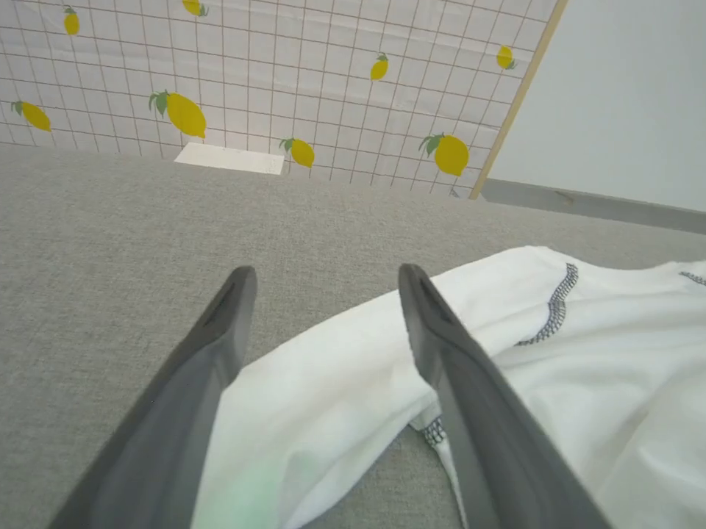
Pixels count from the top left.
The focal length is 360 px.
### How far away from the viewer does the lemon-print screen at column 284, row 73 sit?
Roughly 0.689 m from the viewpoint.

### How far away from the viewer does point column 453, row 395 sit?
Roughly 0.075 m from the viewpoint.

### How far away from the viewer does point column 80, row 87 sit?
Roughly 0.668 m from the viewpoint.

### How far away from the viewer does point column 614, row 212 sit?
Roughly 1.212 m from the viewpoint.

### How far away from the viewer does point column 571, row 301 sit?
Roughly 0.227 m from the viewpoint.

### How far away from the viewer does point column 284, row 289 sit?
Roughly 0.202 m from the viewpoint.

